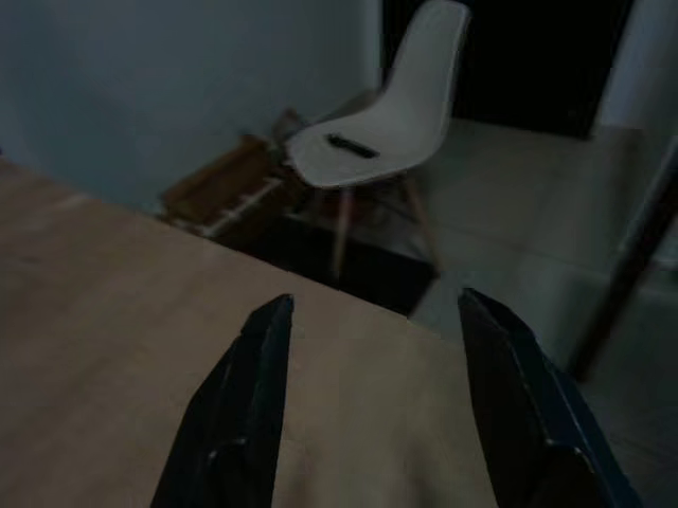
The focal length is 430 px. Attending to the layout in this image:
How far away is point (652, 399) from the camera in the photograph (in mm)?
916

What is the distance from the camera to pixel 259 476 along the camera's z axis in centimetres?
7.0

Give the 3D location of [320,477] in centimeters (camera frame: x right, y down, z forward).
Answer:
(-1.1, 10.8, 20.3)

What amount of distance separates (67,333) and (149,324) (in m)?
0.057

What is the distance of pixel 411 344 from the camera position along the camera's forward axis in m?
0.257

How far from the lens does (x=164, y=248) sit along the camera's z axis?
357 millimetres

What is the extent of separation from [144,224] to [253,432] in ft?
1.192

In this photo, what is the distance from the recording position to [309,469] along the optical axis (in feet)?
0.677

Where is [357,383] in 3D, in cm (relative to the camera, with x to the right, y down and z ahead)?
(0.8, 7.4, 24.0)

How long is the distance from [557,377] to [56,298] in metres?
0.353

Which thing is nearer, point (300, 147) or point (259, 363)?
point (259, 363)

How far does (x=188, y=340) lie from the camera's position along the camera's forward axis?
27.6 cm

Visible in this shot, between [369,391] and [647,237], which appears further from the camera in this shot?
[647,237]

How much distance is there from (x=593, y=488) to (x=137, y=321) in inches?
11.60

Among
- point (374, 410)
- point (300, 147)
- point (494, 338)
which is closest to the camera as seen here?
point (494, 338)

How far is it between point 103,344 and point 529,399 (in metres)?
0.284

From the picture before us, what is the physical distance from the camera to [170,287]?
1.045 ft

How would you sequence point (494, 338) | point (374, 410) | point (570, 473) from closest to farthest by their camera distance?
point (570, 473), point (494, 338), point (374, 410)

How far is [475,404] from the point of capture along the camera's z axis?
0.313 ft

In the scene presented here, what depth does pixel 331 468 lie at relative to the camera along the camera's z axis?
8.11 inches

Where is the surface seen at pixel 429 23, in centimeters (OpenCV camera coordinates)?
(20.9, -54.7, 102.6)

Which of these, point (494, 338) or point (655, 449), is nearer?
point (494, 338)

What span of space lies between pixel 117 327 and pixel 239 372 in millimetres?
255
